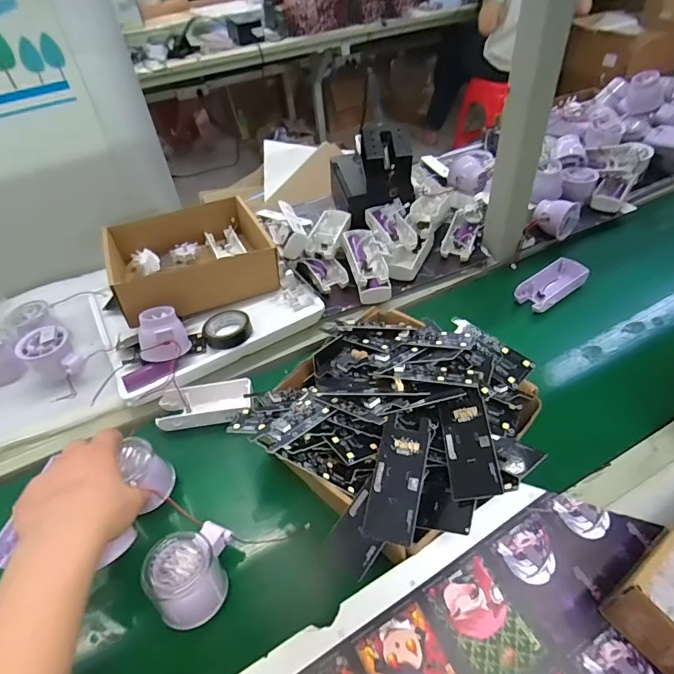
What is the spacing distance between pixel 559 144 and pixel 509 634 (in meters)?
0.72

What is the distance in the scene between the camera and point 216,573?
0.39 m

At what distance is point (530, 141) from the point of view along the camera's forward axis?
55.8 centimetres

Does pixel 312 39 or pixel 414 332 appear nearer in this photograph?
pixel 414 332

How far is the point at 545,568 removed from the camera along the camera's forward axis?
0.37 metres

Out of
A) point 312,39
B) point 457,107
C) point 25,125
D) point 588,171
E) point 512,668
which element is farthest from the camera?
point 457,107

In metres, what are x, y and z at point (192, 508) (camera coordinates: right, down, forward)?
(-0.165, 0.196, 0.513)

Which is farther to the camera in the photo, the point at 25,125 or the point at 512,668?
the point at 25,125

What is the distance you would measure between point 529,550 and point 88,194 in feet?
2.43

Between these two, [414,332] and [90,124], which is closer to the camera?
[414,332]

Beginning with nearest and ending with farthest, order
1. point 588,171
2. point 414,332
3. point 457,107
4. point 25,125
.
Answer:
1. point 414,332
2. point 25,125
3. point 588,171
4. point 457,107

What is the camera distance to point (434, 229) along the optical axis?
0.68 meters

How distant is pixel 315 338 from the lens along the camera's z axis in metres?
0.61

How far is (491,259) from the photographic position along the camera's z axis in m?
0.68

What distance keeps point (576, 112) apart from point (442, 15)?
1.44m

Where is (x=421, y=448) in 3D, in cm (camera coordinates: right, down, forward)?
(7.0, 9.3, 37.4)

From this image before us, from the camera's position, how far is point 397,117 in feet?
8.66

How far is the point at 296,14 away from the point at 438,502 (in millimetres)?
1982

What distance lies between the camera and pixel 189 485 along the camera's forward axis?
51.9 cm

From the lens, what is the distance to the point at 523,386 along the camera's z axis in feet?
1.48

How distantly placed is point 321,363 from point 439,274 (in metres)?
0.27

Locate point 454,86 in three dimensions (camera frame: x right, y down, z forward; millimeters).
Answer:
(594, -1265, 2267)

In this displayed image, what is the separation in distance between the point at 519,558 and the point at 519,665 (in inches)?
2.93
